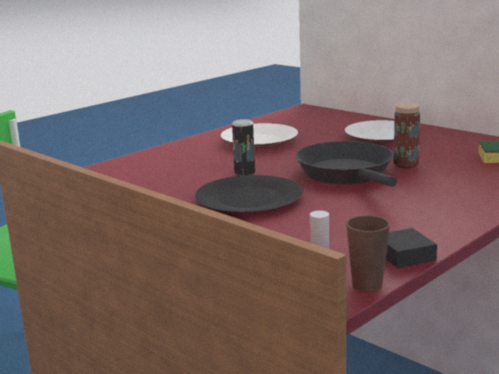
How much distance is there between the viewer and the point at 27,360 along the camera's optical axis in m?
2.628

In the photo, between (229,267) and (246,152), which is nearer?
(229,267)

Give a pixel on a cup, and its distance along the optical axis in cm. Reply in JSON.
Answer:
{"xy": [367, 251], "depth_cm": 120.6}

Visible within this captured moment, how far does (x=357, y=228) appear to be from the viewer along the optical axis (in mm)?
1257

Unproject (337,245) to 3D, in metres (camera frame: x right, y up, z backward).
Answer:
(0.168, -0.113, -1.424)

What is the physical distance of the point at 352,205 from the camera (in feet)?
5.327

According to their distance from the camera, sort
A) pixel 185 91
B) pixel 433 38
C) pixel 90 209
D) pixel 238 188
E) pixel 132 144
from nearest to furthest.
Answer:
pixel 90 209 < pixel 238 188 < pixel 433 38 < pixel 132 144 < pixel 185 91

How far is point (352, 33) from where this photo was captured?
2.343 meters

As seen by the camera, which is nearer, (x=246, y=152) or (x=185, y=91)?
(x=246, y=152)

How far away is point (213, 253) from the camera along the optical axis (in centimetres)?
129.4

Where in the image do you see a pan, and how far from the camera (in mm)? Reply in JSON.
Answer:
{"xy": [346, 160], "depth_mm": 1921}

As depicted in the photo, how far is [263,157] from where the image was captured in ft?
6.534

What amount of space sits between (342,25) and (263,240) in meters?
1.340

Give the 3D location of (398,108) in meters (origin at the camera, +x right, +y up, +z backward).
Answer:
(0.362, 0.191, -1.812)

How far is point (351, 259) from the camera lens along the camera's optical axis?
123.5 centimetres

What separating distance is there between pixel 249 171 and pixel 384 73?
0.694 meters

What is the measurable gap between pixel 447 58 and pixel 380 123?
0.867ft

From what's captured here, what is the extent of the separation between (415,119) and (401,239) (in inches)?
21.06

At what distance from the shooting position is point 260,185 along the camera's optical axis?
1.754m
